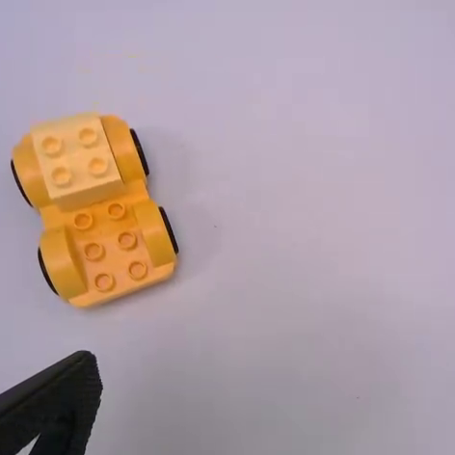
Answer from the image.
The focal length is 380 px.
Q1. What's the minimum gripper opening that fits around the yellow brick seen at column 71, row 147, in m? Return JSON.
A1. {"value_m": 0.031}

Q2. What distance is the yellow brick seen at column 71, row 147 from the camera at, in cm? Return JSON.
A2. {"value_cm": 17.4}

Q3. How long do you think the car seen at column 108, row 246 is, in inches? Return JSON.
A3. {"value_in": 3.5}

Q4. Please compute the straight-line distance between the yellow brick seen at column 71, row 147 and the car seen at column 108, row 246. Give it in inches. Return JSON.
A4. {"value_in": 1.9}

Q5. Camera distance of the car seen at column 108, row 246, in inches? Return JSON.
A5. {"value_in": 7.2}

